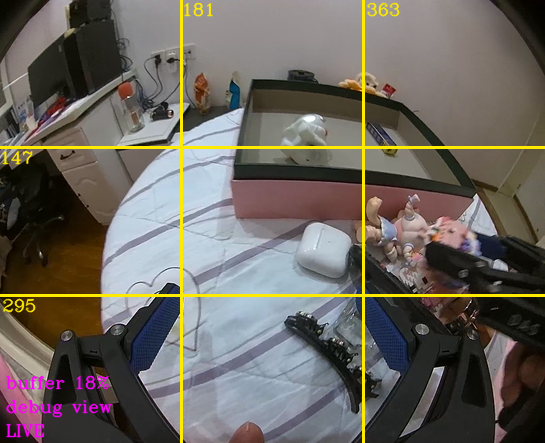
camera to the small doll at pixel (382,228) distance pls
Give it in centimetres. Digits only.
15.7
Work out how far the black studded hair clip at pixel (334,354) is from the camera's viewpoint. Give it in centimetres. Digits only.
11.5
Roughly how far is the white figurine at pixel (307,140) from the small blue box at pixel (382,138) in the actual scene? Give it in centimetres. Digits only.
15.3
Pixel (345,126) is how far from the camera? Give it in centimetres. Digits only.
29.8
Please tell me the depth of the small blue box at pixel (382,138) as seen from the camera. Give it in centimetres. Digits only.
26.2
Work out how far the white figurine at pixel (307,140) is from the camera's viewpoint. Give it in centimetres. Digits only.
19.8
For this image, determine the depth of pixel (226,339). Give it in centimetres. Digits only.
12.7
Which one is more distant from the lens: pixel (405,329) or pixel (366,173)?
pixel (366,173)
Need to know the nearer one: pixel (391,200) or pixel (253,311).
pixel (253,311)
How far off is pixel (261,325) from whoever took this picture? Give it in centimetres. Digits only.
13.5
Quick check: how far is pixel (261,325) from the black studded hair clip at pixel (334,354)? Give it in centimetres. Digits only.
5.5
